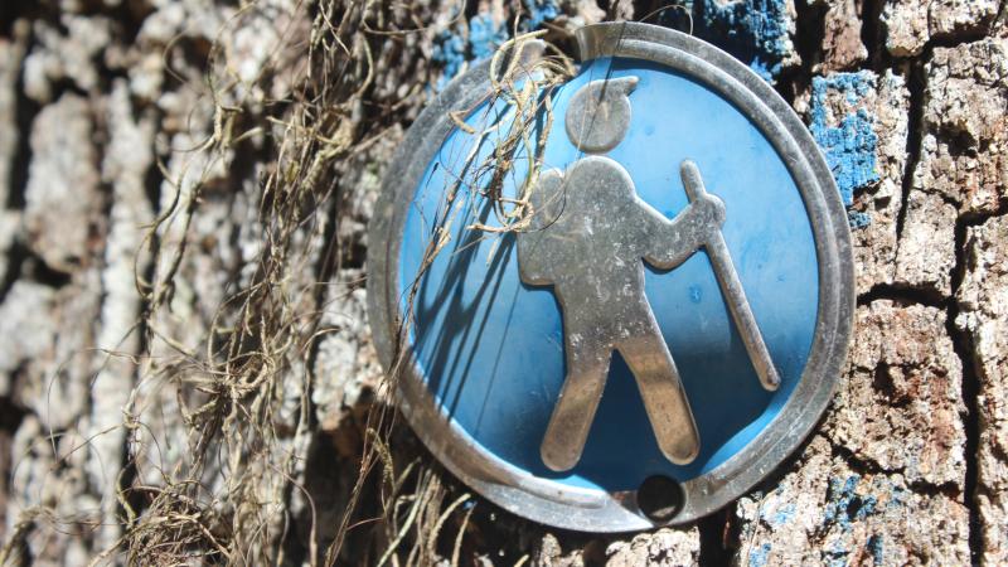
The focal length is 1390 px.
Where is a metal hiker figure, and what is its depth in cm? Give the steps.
Pixel: (609, 277)
Opposite edges: (594, 81), (669, 459)
Apparent size = √((669 - 594)² + (459 - 81)²) = 385 px
Actual size ≈ 5.5 cm
Depth = focal length · actual size / apparent size = 1390 · 5.5 / 385 = 19.9 cm
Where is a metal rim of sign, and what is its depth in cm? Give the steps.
Pixel: (825, 329)
Opposite edges: (444, 461), (803, 125)
Apparent size = √((803 - 444)² + (461 - 125)²) = 492 px
Actual size ≈ 7.0 cm
Depth = focal length · actual size / apparent size = 1390 · 7.0 / 492 = 19.8 cm
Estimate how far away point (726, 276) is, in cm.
19.3
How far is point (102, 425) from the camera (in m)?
0.26
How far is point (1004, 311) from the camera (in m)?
0.19
